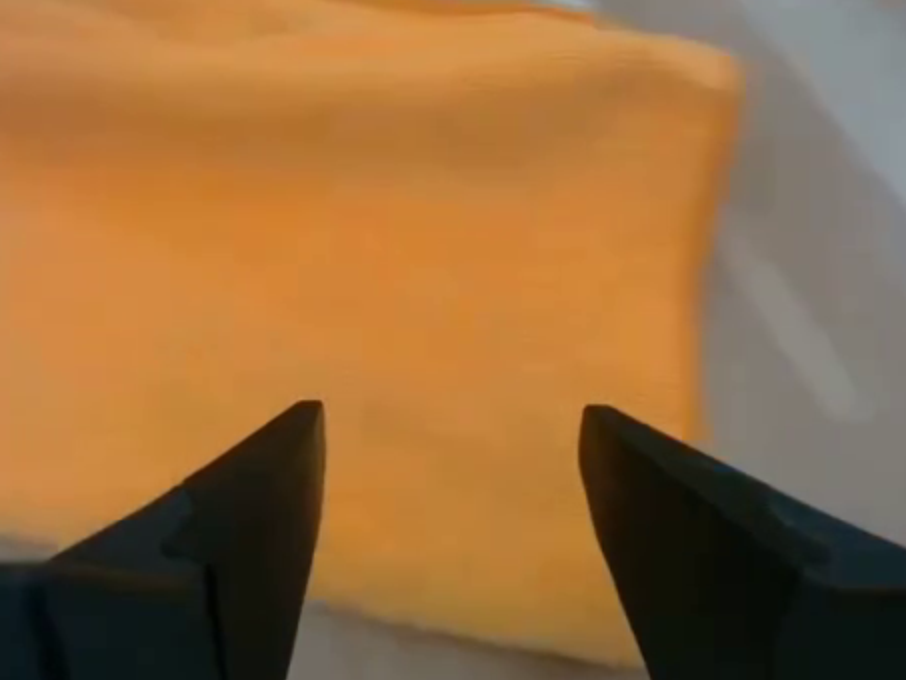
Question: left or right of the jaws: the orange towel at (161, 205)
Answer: Left.

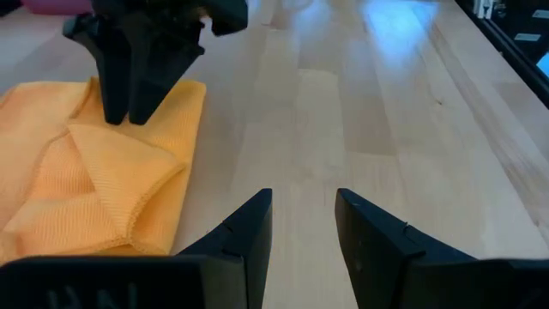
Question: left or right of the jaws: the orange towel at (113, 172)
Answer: Left.

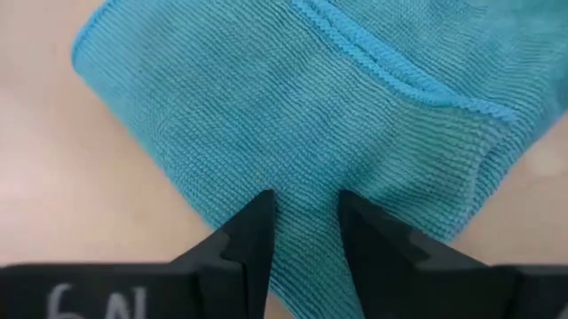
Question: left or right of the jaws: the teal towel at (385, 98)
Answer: Right.

